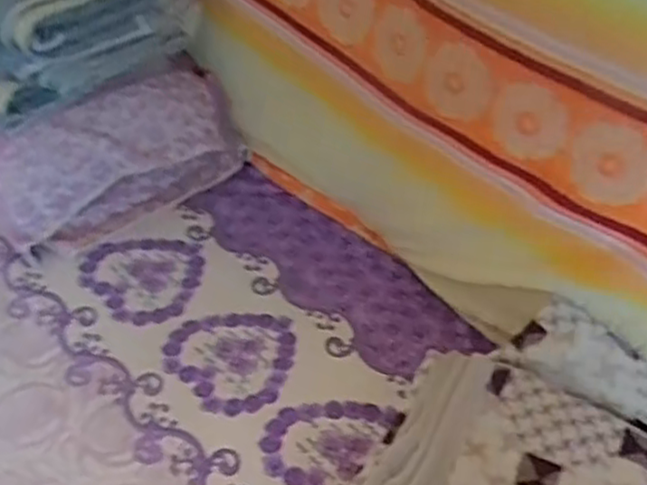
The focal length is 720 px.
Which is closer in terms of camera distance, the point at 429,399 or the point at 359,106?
the point at 429,399

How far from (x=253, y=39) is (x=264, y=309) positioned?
1.321 feet

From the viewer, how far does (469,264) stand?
3.190 feet

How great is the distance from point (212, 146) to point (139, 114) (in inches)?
4.90

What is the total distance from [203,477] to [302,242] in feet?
1.428

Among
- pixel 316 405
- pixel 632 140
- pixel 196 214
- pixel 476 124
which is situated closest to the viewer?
pixel 632 140

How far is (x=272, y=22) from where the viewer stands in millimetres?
1005

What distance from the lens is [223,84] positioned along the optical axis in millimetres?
1185

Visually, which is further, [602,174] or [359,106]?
[359,106]

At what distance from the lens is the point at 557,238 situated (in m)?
0.853

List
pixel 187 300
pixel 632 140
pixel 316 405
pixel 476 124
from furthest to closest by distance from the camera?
pixel 187 300 > pixel 316 405 > pixel 476 124 > pixel 632 140

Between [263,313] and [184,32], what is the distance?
0.454 meters

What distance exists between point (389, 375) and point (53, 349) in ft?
1.536

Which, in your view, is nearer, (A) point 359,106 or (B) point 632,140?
(B) point 632,140

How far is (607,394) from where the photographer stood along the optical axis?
826mm

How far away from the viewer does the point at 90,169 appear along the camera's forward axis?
3.559 ft

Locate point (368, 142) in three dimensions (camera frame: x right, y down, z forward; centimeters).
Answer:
(6.6, -14.6, 104.7)

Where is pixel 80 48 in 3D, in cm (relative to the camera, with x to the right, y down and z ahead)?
(-32.7, -26.1, 96.7)

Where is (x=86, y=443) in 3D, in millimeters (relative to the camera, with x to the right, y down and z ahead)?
(-295, 251, 895)

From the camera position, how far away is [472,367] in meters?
0.851

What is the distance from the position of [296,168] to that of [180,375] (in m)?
0.431

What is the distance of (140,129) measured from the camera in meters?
1.149

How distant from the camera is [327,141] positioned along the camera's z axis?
111.4 cm
